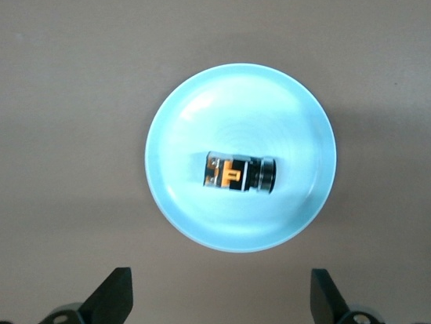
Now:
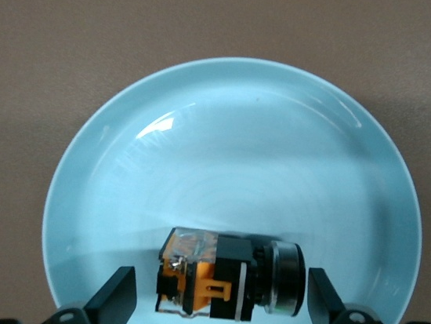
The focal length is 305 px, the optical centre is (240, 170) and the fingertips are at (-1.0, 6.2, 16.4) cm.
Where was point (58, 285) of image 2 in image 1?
[152, 174]
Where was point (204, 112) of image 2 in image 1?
[228, 91]
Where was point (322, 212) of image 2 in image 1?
[288, 145]
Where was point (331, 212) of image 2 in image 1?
[293, 147]
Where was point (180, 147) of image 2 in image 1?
[215, 109]
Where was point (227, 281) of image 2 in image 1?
[238, 170]
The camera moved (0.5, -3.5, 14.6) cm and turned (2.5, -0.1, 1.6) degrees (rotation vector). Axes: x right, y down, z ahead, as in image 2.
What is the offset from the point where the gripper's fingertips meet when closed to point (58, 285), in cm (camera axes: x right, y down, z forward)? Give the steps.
Same point in image 1: (152, 174)
Lens distortion: small
Without the rotation = (152, 174) rotated by (-2.5, 0.1, -1.6) degrees = (153, 190)
Disparity in x = 153 − 58 = 95 px
Pixels from centre = 153 − 240 = -87 px
Depth = (focal length × move right − pixels from centre × move ahead) ÷ disparity = (305 × 0.5 − (-87) × 14.6) ÷ 95 = (152.5 − (-1270.2)) ÷ 95 = 1422.7 ÷ 95 = 15.0 cm
Right of the camera = (x − centre x) × depth ÷ focal length = (58 − 240) × 15.0 ÷ 305 = -9.0 cm
Down from the camera = (y − centre y) × depth ÷ focal length = (285 − 170) × 15.0 ÷ 305 = 5.7 cm
From the fingertips = (right, down, depth) − fingertips = (-9.0, 5.7, 15.0) − (-1.0, 6.2, 16.4) = (-8.0, -0.5, -1.4) cm
Would the fingertips close on that exact spot? no
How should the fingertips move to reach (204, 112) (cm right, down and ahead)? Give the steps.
Same point in image 1: (228, 91)
Lens distortion: small
Without the rotation = (228, 91) rotated by (-2.5, 0.1, -1.6) degrees = (227, 105)
Disparity in x = 227 − 204 = 23 px
Pixels from centre = 227 − 240 = -13 px
Depth = (focal length × move right − pixels from centre × move ahead) ÷ disparity = (305 × 0.5 − (-13) × 14.6) ÷ 23 = (152.5 − (-189.8)) ÷ 23 = 342.3 ÷ 23 = 14.9 cm
Right of the camera = (x − centre x) × depth ÷ focal length = (204 − 240) × 14.9 ÷ 305 = -1.8 cm
Down from the camera = (y − centre y) × depth ÷ focal length = (112 − 170) × 14.9 ÷ 305 = -2.8 cm
From the fingertips = (right, down, depth) − fingertips = (-1.8, -2.8, 14.9) − (-1.0, 6.2, 16.4) = (-0.8, -9.0, -1.5) cm
Would the fingertips close on that exact spot? no
